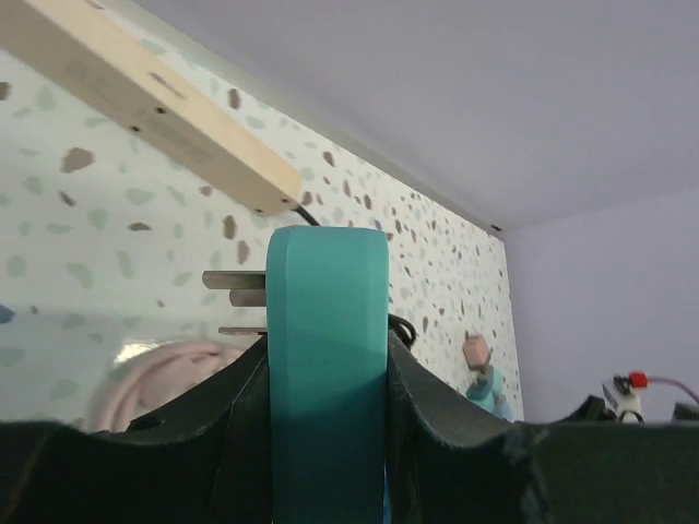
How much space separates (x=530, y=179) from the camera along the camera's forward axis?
27.67 inches

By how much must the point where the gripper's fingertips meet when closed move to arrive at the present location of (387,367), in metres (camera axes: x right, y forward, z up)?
(0.016, -0.041, -0.001)

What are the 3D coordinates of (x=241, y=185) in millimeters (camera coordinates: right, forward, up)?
(-90, 334, 63)

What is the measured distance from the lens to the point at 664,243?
0.795 m

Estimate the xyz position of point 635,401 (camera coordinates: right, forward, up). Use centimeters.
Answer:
(37.5, 56.7, -18.3)

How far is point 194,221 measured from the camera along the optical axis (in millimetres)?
322

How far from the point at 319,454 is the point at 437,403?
0.121 ft

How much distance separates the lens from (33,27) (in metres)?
0.224

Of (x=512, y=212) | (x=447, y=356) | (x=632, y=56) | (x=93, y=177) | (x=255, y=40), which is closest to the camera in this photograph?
(x=93, y=177)

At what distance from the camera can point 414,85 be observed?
43.4 centimetres

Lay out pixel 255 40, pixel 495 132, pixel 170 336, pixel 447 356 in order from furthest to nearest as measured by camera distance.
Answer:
pixel 447 356, pixel 495 132, pixel 255 40, pixel 170 336

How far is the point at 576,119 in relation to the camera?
0.522m

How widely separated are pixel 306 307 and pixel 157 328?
8.77 inches

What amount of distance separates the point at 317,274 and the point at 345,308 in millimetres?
10

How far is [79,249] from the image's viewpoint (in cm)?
25.4

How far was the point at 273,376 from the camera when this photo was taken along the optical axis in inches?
4.03

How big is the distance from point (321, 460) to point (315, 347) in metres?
0.027

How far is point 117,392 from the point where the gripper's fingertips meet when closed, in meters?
0.173

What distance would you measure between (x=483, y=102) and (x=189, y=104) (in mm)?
327

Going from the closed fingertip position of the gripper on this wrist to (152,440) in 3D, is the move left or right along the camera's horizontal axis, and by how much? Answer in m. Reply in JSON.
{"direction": "left", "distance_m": 0.018}

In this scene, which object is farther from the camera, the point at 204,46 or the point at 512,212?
the point at 512,212

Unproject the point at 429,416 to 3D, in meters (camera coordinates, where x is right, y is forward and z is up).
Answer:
(0.013, 0.075, -0.027)

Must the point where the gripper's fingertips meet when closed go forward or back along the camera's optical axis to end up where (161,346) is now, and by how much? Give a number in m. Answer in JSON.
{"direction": "forward", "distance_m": 0.136}

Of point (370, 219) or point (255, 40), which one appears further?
point (370, 219)

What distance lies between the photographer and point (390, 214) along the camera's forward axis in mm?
561

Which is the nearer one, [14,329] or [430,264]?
[14,329]

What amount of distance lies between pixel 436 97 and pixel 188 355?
0.360m
